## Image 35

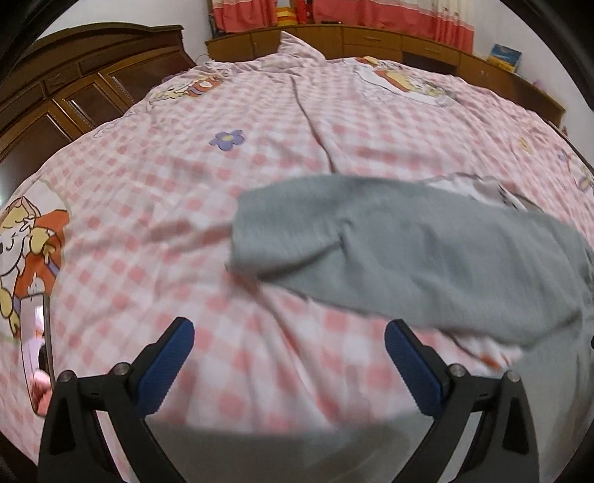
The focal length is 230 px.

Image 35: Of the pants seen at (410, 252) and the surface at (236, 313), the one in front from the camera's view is the surface at (236, 313).
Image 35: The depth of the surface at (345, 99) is 15.2 in.
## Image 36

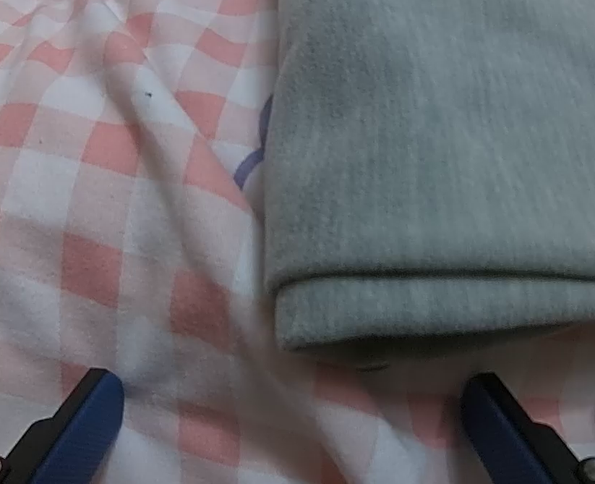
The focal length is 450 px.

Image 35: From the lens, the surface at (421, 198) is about 9.2 in away.
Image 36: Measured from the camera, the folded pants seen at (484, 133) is 3.3 in away.
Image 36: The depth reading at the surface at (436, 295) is 2.9 in.
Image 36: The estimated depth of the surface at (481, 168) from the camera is 3.2 in.
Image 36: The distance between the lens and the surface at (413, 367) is 4.0 in.
